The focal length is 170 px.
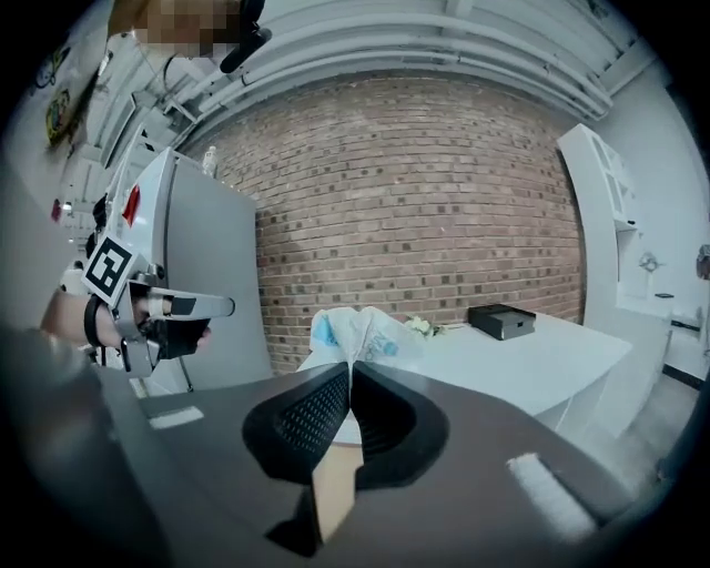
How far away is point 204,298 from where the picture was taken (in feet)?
0.515

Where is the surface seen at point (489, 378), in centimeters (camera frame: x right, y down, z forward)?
(37.0, 26.7, 34.6)

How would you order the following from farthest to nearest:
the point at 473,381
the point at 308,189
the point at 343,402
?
the point at 308,189, the point at 473,381, the point at 343,402

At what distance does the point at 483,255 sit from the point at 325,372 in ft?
3.139

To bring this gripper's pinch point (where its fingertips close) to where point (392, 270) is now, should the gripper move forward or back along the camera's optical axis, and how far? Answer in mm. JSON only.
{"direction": "forward", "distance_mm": 705}

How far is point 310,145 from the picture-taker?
82.5 centimetres

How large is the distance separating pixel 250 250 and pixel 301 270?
0.299 m

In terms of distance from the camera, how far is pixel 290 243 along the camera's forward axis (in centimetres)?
88.2

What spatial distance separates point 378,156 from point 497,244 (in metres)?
0.791

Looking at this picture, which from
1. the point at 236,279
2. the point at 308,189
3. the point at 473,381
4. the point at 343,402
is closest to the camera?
the point at 343,402

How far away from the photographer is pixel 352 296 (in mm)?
851

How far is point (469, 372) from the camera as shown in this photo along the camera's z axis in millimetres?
399

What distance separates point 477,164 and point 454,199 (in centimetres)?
29.2

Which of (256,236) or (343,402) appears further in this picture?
(256,236)

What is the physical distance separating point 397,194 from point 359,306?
605mm

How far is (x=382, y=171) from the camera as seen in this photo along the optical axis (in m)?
0.781

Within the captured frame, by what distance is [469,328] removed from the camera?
2.246 feet

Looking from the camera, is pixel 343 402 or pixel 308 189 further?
pixel 308 189

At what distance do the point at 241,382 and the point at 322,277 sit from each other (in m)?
0.660

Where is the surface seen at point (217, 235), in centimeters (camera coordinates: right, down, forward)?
(-58.4, -19.7, 58.7)

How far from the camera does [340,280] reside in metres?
0.854

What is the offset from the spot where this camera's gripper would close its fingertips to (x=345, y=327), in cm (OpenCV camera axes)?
(0.1, -2.1, 0.6)

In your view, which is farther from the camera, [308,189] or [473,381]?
[308,189]

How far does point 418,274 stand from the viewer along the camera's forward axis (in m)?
0.794

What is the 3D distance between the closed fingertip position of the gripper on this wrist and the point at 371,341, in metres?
0.022

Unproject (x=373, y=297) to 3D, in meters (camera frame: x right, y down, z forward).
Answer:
(0.095, 0.082, 0.835)

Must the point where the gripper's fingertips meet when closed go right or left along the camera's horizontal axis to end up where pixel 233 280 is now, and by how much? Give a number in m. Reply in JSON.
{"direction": "left", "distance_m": 0.554}
